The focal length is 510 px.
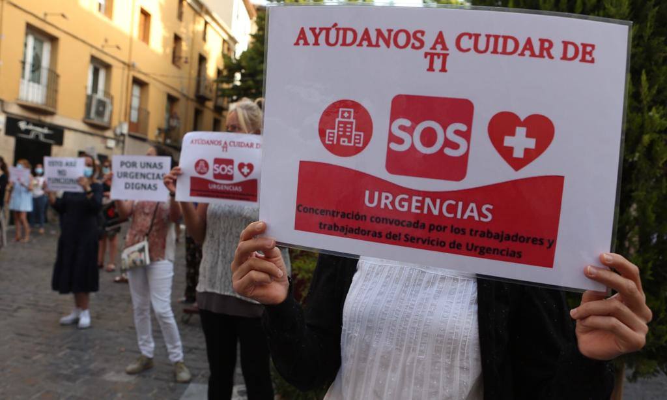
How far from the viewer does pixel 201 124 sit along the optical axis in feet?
92.6

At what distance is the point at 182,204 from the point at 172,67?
2180cm

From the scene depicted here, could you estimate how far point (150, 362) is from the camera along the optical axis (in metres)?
4.82

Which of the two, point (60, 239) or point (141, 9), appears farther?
point (141, 9)

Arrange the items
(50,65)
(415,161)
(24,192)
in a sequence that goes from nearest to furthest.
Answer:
1. (415,161)
2. (24,192)
3. (50,65)

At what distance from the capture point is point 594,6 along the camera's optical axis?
2604 millimetres

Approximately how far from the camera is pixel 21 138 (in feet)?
53.2

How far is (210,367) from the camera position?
123 inches

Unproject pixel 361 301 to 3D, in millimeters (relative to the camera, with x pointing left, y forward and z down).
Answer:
(-83, 1488, 297)

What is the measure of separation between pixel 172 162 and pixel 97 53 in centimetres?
1706

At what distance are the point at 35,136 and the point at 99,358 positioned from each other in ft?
47.5

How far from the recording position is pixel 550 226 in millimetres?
1203

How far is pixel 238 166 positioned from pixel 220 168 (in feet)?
0.39

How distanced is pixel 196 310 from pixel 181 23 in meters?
10.1

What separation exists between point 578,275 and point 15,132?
60.0 feet

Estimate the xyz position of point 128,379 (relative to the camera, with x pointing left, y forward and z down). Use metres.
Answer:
(1.85, 4.58, 1.62)

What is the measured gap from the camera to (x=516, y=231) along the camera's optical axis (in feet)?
4.03

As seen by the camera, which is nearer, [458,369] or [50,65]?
[458,369]

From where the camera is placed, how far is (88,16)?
18.1m

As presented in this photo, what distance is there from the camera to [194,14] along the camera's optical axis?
6.21m

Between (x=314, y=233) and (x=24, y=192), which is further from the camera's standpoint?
(x=24, y=192)

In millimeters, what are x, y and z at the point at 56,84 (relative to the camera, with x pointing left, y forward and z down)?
(9645, 17656, -4021)

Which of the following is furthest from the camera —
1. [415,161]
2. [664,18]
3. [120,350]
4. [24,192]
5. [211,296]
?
[24,192]
